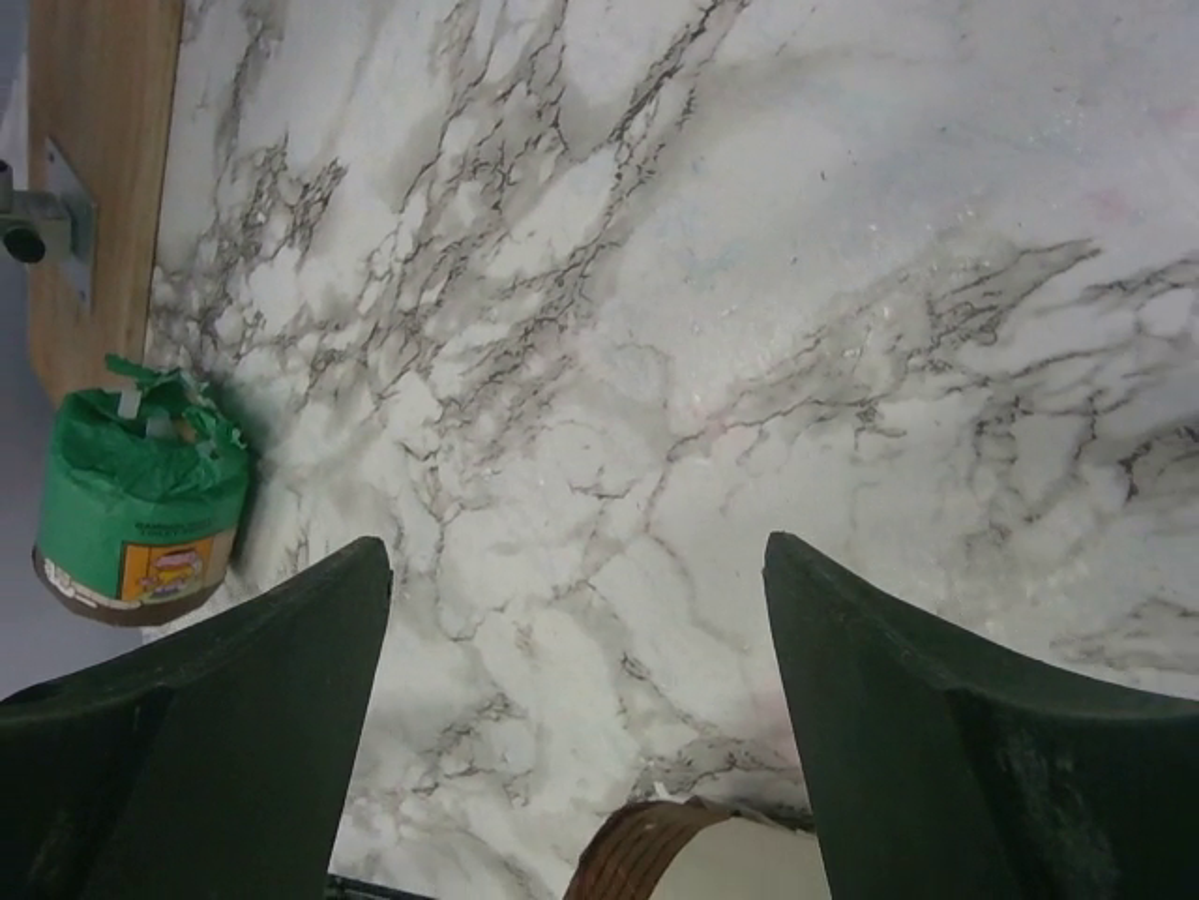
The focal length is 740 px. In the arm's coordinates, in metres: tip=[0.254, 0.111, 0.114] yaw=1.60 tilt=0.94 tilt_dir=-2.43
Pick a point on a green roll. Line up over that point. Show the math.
Green roll: pixel (147, 467)
Going straight down, the gripper lands at: (804, 467)
Gap right in the picture ≈ -0.361 m
Gap up in the picture ≈ -0.035 m
Picture right, in the arm's axes = (cos(yaw), sin(yaw)) = (cos(1.60), sin(1.60)) = (-0.029, 1.000)
Picture up, in the arm's axes = (-sin(yaw), cos(yaw)) = (-1.000, -0.029)
Move = gap right × picture right + gap up × picture up = -0.361 × (-0.029, 1.000) + (-0.035) × (-1.000, -0.029) = (0.045, -0.360) m
Target = tip + move = (0.254, 0.111) + (0.045, -0.360) = (0.299, -0.249) m
Length of the move = √(0.045² + (-0.360)²) = 0.363 m
Lined up before the move (within 0.02 m)? 0.363 ≥ 0.02, so no
